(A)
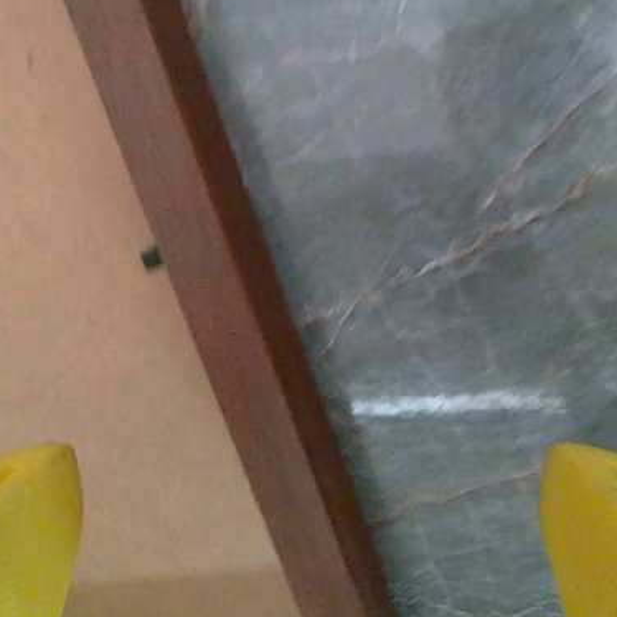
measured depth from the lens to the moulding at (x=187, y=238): 125 millimeters
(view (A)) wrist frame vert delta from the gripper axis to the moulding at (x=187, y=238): 17 millimeters up
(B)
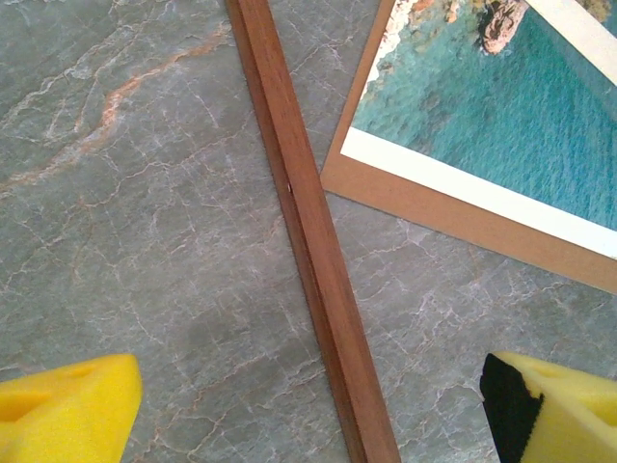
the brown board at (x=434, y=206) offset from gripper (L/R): 68 millimeters right
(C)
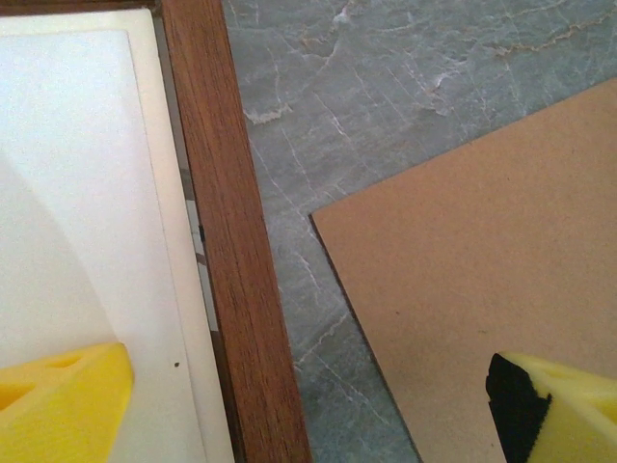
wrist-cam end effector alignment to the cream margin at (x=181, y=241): 34 millimeters left, 26 millimeters up
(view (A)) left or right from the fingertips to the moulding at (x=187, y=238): left
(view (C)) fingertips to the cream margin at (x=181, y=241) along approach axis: 20 millimeters
